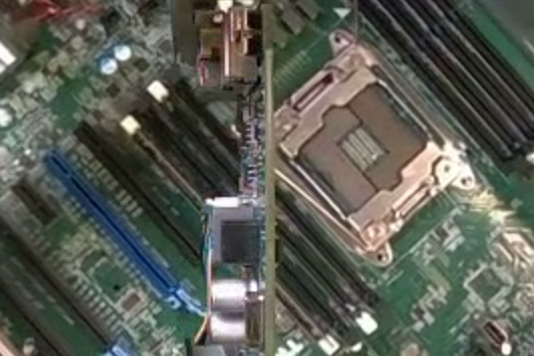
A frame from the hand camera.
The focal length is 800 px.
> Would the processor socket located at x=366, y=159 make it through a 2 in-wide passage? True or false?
false
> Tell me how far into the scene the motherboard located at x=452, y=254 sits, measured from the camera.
39.1 cm
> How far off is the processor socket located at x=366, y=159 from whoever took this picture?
38.8 cm
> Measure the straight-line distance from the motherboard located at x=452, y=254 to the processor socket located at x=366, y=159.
6.3 cm
